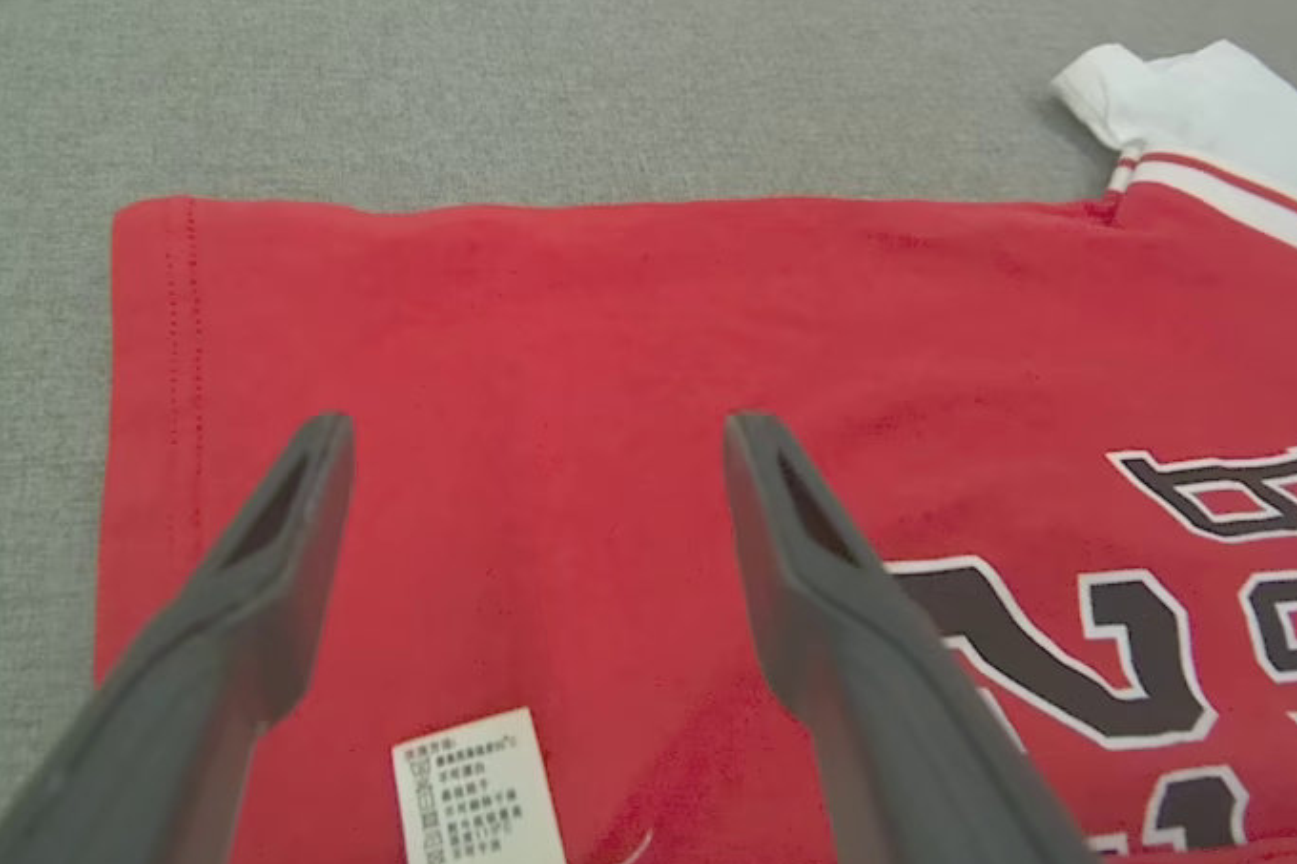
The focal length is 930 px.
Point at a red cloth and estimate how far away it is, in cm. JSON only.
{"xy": [647, 332], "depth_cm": 21.8}
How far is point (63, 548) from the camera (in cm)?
17.8
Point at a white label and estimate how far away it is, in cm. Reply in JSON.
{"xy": [479, 813], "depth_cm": 15.8}
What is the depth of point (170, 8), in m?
0.27
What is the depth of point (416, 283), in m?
0.22
